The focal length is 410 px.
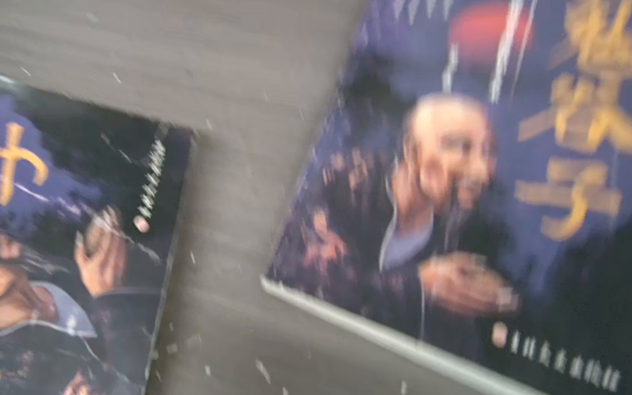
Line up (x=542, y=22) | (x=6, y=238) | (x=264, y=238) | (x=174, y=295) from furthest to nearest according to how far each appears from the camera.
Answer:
1. (x=542, y=22)
2. (x=264, y=238)
3. (x=174, y=295)
4. (x=6, y=238)

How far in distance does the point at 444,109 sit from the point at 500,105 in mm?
24

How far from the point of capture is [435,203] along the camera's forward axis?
0.693 feet

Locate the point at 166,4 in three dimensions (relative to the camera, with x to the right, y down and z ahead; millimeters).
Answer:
(-102, -123, 266)

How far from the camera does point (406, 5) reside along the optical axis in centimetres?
26.0

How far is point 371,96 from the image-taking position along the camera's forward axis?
235 millimetres

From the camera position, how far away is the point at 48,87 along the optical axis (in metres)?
0.225

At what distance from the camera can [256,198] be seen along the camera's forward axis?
220 mm

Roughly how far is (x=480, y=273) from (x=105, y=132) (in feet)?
0.586

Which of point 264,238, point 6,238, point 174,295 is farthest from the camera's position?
point 264,238

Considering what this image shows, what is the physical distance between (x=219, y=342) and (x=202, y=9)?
7.99 inches

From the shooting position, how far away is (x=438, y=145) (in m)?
0.224

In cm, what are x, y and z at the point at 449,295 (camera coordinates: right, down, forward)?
(5.2, 3.9, 19.3)

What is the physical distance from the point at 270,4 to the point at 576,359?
0.236 meters

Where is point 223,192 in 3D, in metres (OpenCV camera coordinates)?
(-0.051, -0.003, 0.218)

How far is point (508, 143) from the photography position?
0.226m

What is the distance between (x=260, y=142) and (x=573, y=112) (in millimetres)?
145

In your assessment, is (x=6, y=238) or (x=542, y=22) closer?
(x=6, y=238)

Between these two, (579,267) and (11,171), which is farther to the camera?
(579,267)

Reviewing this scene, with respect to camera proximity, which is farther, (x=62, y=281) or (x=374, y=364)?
(x=374, y=364)

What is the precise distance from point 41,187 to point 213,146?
97 millimetres

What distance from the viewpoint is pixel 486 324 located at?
190mm

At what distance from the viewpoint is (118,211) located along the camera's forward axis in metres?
0.170
